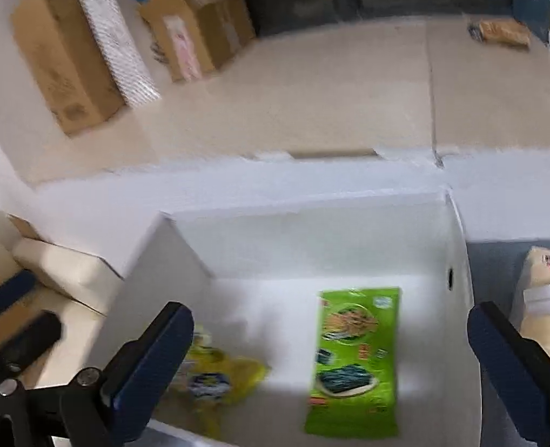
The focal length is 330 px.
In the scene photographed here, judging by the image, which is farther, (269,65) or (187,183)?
(269,65)

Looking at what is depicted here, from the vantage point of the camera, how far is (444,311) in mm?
269

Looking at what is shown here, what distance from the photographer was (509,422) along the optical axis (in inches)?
7.27

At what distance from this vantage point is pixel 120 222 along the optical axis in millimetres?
578

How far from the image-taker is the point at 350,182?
0.317m

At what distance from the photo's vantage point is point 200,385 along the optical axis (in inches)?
10.88

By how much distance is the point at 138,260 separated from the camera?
30.7 centimetres

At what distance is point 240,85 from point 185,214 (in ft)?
0.964

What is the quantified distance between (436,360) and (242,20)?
0.795 m

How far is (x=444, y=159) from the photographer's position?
262mm

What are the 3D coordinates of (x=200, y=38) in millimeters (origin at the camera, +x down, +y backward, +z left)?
(-370, -592, 165)

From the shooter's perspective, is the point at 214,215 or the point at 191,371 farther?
the point at 214,215

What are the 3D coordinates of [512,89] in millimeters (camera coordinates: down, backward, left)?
(-155, -287, -270)

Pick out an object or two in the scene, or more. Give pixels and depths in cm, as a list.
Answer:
- yellow chip bag (220, 377): 28.3 cm
- green seaweed pack (357, 355): 26.9 cm
- white open box (312, 237): 30.8 cm

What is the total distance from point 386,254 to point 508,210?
0.134 m

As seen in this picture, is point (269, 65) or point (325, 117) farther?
point (269, 65)

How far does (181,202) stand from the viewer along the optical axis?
451 mm

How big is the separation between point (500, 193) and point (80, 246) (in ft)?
3.029
